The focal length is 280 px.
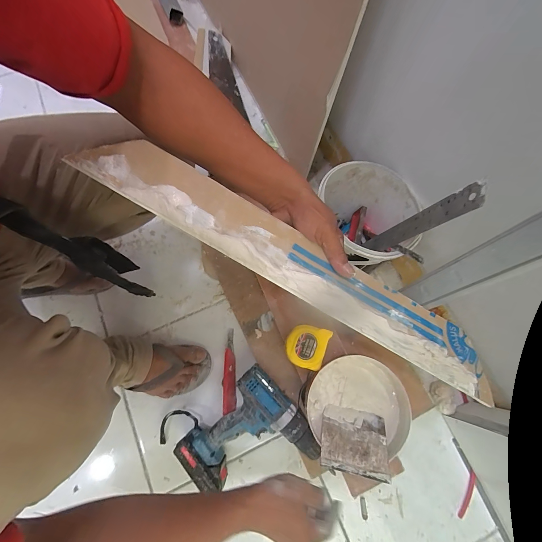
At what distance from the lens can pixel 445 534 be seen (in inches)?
19.65

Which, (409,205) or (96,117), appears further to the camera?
(409,205)

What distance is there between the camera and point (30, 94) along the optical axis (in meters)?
0.78

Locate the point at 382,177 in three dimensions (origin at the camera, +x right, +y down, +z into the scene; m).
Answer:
(0.201, -0.169, 0.502)

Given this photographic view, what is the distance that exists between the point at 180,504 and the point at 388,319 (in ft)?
1.10

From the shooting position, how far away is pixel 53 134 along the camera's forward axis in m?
0.38

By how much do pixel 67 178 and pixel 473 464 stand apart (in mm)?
841

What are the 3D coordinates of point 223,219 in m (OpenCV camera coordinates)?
(-0.057, -0.061, 0.330)

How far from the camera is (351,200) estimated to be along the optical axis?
587 mm

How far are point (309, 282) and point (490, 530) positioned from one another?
1.954 feet

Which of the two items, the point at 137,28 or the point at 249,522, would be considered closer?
the point at 137,28

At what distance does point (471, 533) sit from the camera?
499mm

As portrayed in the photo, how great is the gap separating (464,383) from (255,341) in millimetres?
357

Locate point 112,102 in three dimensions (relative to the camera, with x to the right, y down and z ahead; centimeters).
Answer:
(-18.3, -19.5, 32.1)

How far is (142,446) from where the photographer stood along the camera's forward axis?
0.55m

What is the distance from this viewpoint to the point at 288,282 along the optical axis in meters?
0.33

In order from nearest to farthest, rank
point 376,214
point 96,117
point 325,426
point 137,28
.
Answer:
1. point 137,28
2. point 96,117
3. point 325,426
4. point 376,214

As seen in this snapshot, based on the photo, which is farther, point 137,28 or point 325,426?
point 325,426

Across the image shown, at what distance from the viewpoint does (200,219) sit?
1.065 feet

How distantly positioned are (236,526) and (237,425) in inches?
7.25

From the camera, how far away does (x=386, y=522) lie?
0.51 meters

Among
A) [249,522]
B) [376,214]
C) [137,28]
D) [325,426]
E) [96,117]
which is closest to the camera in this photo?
[137,28]

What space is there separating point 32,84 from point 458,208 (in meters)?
1.08
